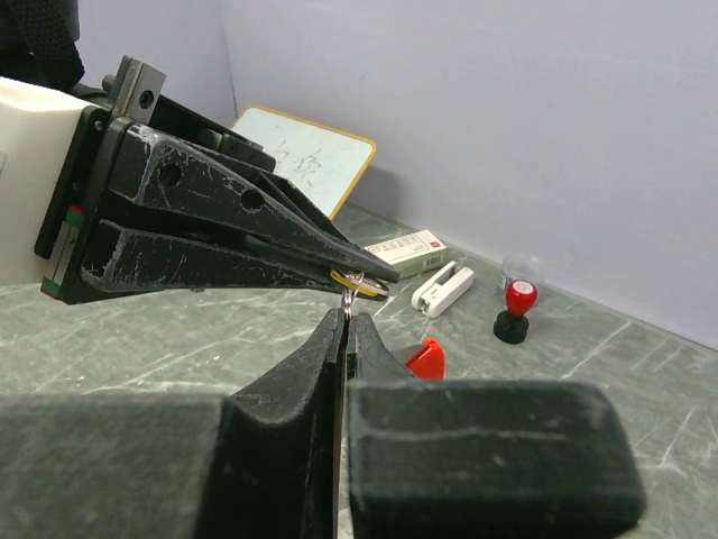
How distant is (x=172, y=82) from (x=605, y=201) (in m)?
0.736

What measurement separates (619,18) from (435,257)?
0.352 metres

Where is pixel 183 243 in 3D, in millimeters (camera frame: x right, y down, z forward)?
(-63, -8, 150)

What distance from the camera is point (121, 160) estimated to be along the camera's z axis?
130mm

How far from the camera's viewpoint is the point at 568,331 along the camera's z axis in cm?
56.6

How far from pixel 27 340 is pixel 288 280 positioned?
0.516m

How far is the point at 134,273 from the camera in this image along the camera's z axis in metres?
0.140

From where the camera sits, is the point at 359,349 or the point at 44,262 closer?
the point at 359,349

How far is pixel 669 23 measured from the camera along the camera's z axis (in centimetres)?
44.4

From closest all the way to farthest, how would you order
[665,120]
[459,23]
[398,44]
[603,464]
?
[603,464] → [665,120] → [459,23] → [398,44]

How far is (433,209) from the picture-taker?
74.1 cm

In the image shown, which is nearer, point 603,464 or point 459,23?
point 603,464

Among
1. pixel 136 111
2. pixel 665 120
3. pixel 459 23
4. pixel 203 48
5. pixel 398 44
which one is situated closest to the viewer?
pixel 136 111

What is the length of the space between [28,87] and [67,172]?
2.4cm

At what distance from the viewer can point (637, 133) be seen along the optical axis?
510 millimetres

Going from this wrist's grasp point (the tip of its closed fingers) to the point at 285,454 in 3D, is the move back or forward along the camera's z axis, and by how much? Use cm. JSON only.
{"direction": "back", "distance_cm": 10.0}

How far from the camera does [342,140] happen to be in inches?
27.85

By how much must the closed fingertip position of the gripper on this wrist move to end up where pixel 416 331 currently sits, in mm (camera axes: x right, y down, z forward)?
(65, 65, 407)

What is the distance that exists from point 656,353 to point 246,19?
32.73 inches

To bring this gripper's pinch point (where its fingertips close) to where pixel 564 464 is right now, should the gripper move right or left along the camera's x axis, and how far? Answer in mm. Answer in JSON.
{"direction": "right", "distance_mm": 17}

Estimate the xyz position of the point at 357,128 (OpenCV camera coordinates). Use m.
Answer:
(-0.017, -0.235, 0.754)

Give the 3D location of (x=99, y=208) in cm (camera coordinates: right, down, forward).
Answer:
(-8.1, -1.8, 13.3)

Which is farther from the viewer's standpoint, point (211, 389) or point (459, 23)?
point (459, 23)

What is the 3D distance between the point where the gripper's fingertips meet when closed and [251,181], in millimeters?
84

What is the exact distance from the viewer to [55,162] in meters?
0.131

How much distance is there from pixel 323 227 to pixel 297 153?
54.7 centimetres

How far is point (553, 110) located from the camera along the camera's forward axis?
554 millimetres
